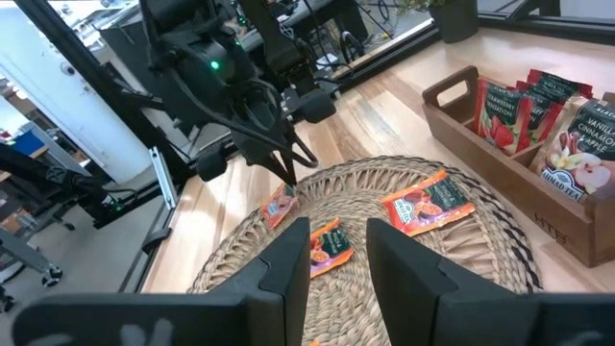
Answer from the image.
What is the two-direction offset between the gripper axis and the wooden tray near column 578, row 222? 0.159 m right, 0.041 m down
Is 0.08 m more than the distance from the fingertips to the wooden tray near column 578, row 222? no
